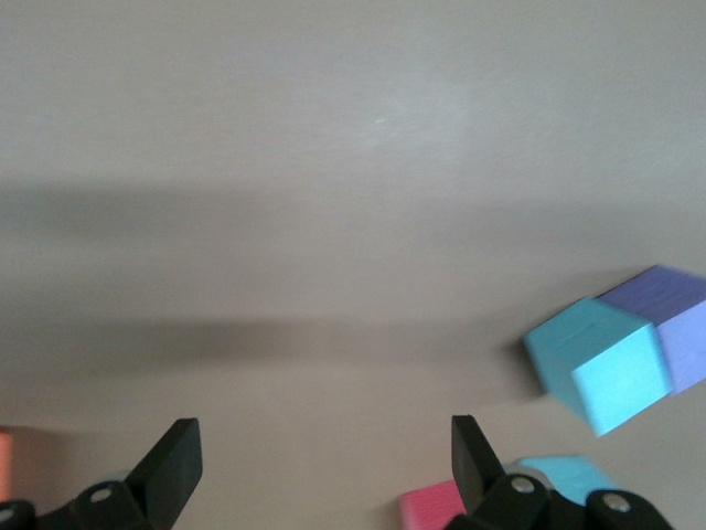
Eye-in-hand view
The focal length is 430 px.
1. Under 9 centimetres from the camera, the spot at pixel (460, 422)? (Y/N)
N
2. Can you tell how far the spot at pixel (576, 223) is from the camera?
31.3 centimetres
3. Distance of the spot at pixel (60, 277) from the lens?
25.1 centimetres
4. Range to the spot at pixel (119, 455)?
28.4 centimetres
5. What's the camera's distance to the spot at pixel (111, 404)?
27.5 centimetres
